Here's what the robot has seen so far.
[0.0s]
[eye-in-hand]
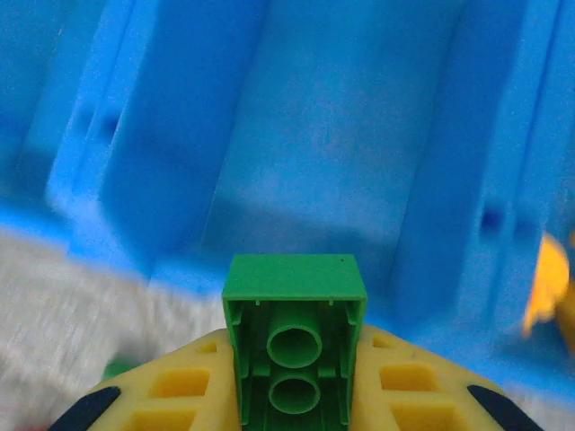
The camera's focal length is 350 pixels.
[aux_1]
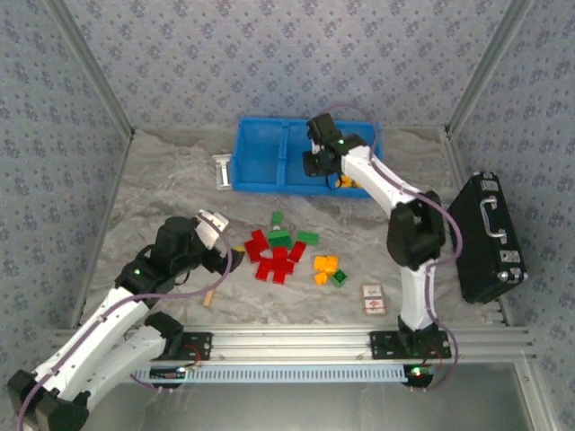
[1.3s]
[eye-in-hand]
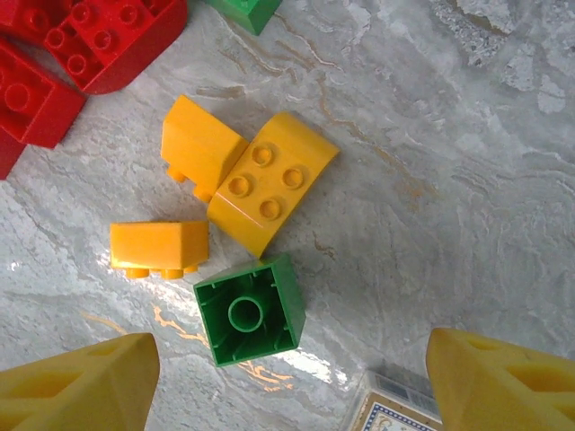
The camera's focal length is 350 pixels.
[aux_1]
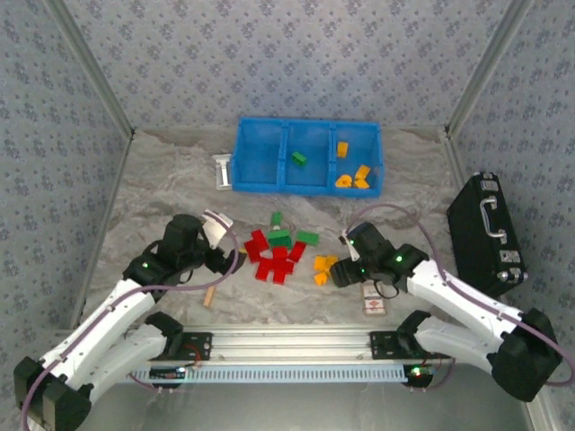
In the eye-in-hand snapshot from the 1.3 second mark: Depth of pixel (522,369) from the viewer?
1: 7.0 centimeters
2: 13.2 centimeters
1: 7.0 centimeters
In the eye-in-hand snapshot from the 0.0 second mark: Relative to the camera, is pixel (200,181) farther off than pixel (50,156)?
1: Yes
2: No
2: No
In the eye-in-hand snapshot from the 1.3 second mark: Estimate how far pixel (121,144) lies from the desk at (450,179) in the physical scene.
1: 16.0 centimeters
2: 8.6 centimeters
1: 16.0 centimeters
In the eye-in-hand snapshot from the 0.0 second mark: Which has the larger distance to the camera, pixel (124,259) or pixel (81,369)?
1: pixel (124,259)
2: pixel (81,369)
2: pixel (81,369)
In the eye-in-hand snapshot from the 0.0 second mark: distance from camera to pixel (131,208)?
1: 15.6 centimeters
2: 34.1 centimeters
1: 15.6 centimeters
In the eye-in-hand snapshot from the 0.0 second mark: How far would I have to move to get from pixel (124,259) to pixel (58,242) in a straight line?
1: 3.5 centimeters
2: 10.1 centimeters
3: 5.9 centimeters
3: 5.9 centimeters
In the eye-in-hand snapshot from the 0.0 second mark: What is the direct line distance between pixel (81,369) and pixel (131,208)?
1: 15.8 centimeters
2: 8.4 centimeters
1: 15.8 centimeters
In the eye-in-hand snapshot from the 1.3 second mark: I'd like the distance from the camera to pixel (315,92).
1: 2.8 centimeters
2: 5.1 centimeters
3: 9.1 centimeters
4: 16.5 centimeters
4: 16.5 centimeters
